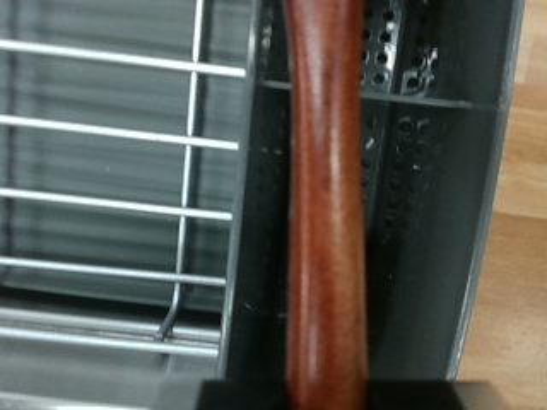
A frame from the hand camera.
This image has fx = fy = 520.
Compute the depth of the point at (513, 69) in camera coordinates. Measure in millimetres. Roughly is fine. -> It's about 110 millimetres away.
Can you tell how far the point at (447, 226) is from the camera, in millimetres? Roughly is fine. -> It's 135 millimetres away.
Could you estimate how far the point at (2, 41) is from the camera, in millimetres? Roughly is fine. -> About 210 millimetres.
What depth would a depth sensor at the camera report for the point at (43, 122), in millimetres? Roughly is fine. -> 217 millimetres, roughly.
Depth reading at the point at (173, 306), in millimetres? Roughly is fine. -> Looks like 231 millimetres.
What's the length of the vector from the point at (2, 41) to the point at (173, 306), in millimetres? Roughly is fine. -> I get 129 millimetres.
